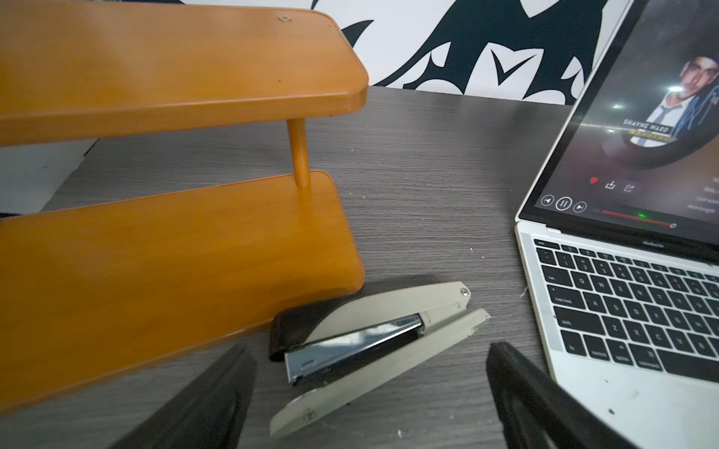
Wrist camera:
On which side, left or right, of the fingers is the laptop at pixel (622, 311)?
right
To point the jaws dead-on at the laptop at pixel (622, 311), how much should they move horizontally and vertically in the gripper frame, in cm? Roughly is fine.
right by 23 cm and down by 9 cm
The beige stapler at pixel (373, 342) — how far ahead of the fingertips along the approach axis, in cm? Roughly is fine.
5 cm
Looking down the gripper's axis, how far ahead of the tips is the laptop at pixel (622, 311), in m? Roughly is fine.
0.10 m
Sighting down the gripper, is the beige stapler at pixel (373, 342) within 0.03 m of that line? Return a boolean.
false
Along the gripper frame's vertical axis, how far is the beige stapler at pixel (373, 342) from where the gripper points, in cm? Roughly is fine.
down by 5 cm
